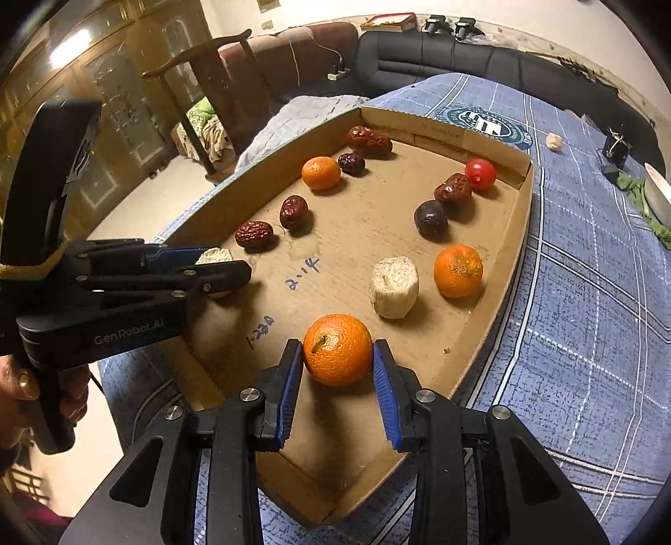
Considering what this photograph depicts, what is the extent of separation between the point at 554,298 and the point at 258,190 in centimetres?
25.3

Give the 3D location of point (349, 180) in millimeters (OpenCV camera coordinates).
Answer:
(15, -89, 218)

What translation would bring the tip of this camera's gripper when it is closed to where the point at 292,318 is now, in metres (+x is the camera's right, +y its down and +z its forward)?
(-0.025, -0.013, 0.023)

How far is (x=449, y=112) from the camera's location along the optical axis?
299 mm

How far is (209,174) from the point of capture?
2.690 ft

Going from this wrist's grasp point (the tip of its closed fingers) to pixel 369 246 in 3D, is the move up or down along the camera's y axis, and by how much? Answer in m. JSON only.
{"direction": "up", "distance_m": 0.059}

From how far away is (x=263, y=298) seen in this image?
0.163m

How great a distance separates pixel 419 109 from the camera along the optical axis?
30.5cm

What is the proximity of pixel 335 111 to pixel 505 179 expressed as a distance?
75.5cm

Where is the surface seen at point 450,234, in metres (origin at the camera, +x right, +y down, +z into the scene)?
(0.084, -0.033, 0.170)

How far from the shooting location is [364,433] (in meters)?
0.112

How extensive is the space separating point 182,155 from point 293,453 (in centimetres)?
303.6

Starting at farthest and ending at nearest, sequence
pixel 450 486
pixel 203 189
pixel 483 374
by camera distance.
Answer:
pixel 203 189 → pixel 483 374 → pixel 450 486

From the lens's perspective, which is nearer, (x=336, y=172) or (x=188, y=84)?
(x=336, y=172)

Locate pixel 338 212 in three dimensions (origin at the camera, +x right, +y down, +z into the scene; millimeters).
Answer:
(4, -52, 196)

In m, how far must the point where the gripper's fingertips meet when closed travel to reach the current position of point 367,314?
0.030

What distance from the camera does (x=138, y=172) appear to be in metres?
2.092

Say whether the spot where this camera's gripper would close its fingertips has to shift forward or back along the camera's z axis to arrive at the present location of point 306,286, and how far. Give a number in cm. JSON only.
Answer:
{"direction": "forward", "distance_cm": 3.3}

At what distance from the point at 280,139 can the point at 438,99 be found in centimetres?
46.3

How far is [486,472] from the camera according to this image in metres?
0.048

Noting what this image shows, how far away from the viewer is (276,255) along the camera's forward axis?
0.181 metres

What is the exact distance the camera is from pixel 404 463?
100 mm

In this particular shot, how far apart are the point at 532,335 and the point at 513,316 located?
1.9 centimetres

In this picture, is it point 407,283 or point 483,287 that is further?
point 483,287

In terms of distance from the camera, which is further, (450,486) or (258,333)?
(258,333)

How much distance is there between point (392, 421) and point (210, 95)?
1.031 metres

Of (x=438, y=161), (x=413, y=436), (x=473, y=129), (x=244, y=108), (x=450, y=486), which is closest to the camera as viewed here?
(x=450, y=486)
